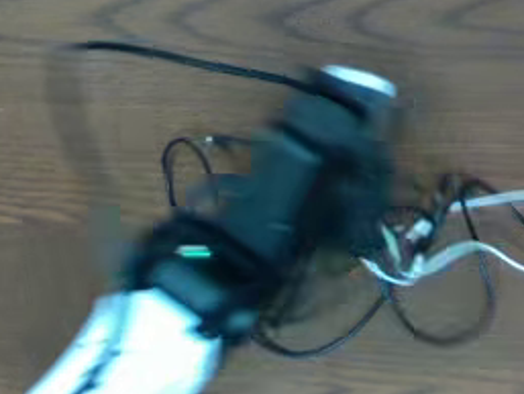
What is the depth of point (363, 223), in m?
0.667
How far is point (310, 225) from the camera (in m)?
0.598
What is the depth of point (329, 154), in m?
0.538
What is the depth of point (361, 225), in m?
0.669
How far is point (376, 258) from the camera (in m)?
0.674
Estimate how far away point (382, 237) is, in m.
0.665
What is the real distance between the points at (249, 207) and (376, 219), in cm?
13.6
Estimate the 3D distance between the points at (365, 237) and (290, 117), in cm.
16.2
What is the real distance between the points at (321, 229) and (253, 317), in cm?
10.6
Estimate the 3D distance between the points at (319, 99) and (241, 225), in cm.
9.0
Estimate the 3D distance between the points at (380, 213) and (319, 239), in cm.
7.3
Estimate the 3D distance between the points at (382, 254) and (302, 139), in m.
0.169
